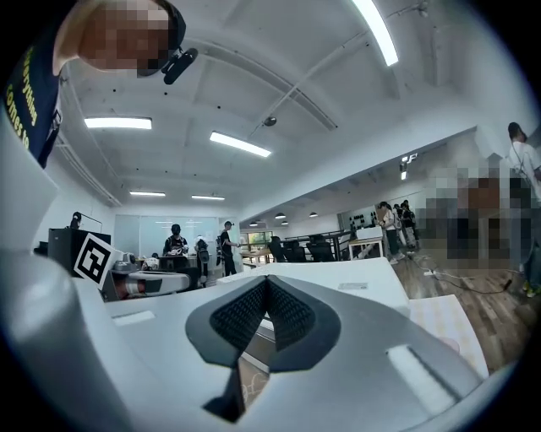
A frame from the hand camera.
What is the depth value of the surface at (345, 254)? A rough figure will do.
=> Looks like 351 centimetres.
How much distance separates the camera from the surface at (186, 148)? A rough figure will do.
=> It's about 288 centimetres away.
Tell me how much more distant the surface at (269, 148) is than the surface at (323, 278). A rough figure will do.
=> Around 310 centimetres, I think.
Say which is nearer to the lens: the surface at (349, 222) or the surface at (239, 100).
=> The surface at (239, 100) is the nearer one.
